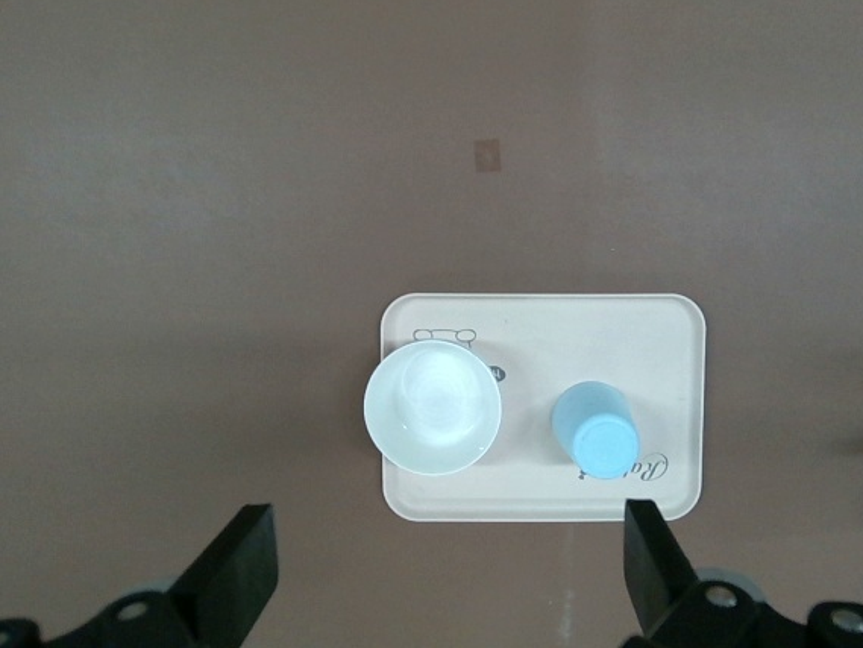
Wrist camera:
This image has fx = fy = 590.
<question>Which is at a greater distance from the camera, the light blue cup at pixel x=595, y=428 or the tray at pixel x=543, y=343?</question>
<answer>tray</answer>
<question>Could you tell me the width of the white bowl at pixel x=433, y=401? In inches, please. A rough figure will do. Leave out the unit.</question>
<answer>5</answer>
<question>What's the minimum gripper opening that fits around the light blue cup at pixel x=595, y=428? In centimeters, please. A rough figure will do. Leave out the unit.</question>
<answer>6</answer>
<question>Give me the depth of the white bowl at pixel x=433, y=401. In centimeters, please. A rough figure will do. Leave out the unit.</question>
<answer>55</answer>
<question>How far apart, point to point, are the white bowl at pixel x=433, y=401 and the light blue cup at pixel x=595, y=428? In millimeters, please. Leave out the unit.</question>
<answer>155</answer>
